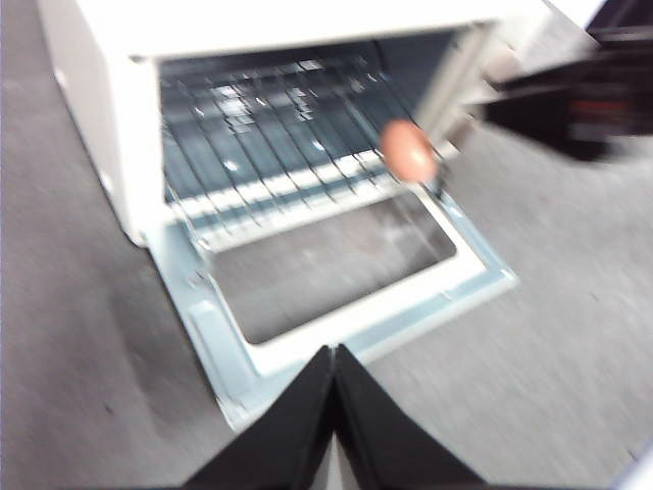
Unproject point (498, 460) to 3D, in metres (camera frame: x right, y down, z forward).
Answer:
(0.133, 0.175, 0.379)

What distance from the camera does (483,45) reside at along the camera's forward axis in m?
0.386

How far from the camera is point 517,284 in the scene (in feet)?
1.619

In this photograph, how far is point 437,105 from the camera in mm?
438

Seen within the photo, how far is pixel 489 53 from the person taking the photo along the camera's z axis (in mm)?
400

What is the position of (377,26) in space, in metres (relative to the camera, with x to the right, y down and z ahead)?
(0.028, -0.144, 0.306)

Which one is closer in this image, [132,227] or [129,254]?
[132,227]

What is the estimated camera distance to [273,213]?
1.412ft

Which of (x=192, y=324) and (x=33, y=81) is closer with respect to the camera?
(x=192, y=324)

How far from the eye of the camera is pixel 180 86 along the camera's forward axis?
476 mm

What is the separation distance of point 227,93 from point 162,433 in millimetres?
338

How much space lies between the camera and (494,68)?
411mm

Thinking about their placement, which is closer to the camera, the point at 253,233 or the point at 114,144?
the point at 114,144

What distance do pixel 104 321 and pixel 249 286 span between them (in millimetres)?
114

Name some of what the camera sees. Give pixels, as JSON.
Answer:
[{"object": "egg", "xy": [410, 150]}]

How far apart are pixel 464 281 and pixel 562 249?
0.155m

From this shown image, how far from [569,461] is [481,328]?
0.131 meters

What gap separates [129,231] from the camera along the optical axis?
357 millimetres
